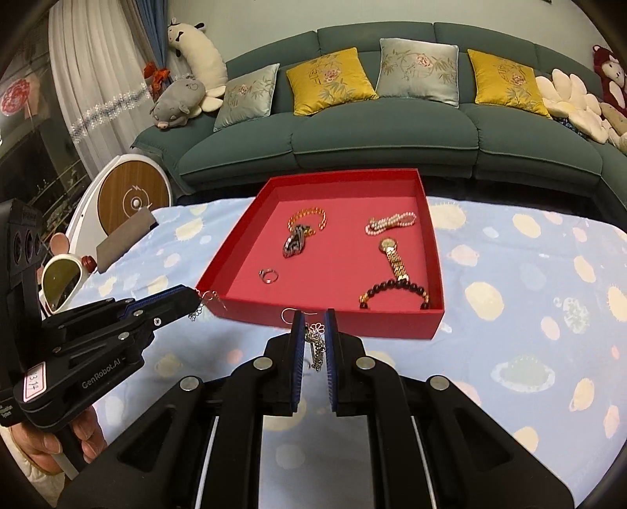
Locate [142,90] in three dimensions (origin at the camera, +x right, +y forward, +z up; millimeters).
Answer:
(-1173, 1039, 1121)

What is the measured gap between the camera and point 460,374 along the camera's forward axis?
15.7 centimetres

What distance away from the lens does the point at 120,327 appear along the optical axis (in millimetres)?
95

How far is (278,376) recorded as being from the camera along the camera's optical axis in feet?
0.247

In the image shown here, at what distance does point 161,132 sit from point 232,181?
57.5 centimetres

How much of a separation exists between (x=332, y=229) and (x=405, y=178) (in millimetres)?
136

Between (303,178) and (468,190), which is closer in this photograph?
(303,178)

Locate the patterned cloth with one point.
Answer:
[529,274]

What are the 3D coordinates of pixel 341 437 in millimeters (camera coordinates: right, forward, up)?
(22, 147, -144)

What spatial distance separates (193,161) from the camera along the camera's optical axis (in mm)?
1064

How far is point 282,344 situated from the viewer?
9.4cm

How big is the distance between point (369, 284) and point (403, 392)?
0.194 metres

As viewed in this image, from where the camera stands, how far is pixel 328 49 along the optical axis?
1.052 meters

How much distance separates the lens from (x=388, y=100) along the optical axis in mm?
894

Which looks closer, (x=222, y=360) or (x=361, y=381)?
(x=361, y=381)

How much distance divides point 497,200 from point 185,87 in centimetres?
177.9

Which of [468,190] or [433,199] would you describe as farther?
[468,190]

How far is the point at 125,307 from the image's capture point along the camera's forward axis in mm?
136
